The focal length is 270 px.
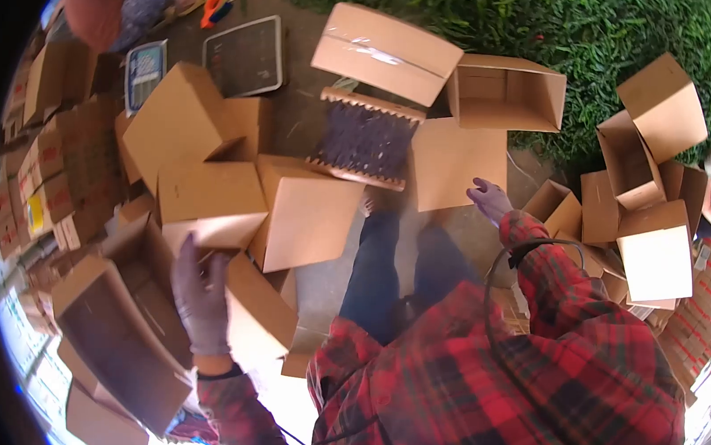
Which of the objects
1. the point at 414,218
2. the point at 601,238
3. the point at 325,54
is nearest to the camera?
the point at 325,54

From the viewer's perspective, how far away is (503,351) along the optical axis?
0.221 m

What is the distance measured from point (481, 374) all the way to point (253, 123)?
34.40 inches

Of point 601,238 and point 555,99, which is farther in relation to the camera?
point 601,238

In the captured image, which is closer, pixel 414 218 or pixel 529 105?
pixel 529 105

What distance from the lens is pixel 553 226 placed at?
897mm

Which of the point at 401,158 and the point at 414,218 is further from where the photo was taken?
the point at 414,218

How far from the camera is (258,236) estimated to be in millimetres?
785

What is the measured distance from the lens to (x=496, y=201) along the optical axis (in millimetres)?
469

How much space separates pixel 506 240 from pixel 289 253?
57.6 cm

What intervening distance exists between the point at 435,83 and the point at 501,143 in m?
0.341

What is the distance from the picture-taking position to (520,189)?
1.076 metres

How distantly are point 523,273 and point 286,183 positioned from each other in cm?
58.7

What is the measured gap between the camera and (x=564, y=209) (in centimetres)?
85.6

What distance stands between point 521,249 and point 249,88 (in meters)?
0.960

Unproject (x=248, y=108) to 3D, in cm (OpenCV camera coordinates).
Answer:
(-36.0, -36.0, 77.6)

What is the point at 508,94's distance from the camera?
31.95 inches

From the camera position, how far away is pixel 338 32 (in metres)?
0.560

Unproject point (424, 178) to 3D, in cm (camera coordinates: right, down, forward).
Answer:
(22.3, -14.5, 86.2)

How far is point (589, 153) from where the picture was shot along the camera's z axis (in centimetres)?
87.1

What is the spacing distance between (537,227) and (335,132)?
599 millimetres

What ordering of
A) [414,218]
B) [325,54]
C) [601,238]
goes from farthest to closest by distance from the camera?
[414,218] > [601,238] > [325,54]

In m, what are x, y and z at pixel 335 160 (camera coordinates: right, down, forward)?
(-0.063, -0.183, 0.799)
